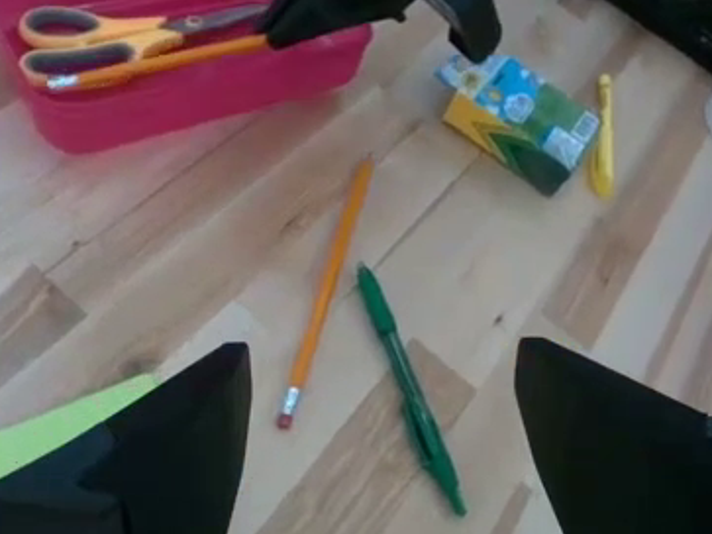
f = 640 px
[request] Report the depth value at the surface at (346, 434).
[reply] Roughly 32.8 cm.
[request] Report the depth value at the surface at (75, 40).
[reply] Roughly 38.4 cm.
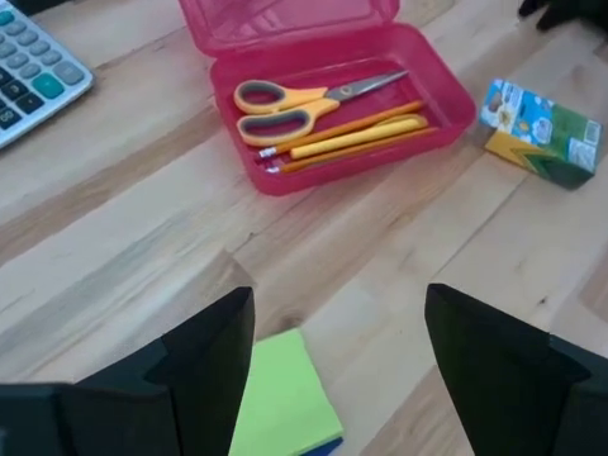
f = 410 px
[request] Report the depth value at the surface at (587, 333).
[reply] Roughly 33.4 cm.
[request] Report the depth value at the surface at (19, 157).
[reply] Roughly 33.7 cm.
